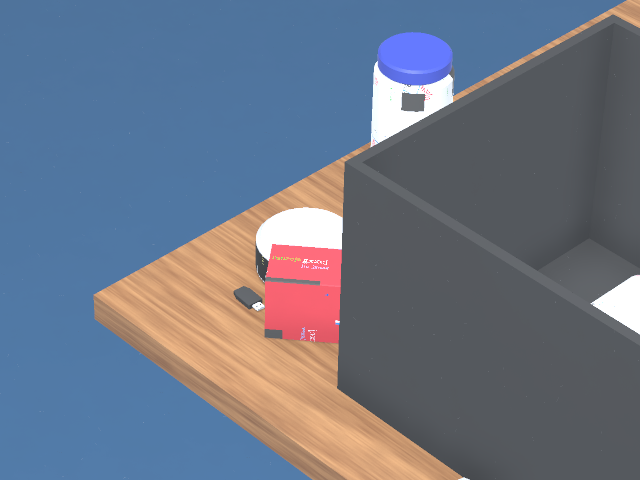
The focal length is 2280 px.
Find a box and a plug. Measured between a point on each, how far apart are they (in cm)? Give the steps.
Box: at (303, 293), depth ≈ 180.4 cm
Plug: at (249, 298), depth ≈ 186.8 cm
Gap across the image ≈ 4.5 cm
Depth gap = 186.8 - 180.4 = 6.4 cm
Distance = √(gap across the image² + depth gap²) = √(4.5² + 6.4²) = 7.8 cm
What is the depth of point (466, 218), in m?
1.791
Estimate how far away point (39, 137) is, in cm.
352.1
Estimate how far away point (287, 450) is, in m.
1.757
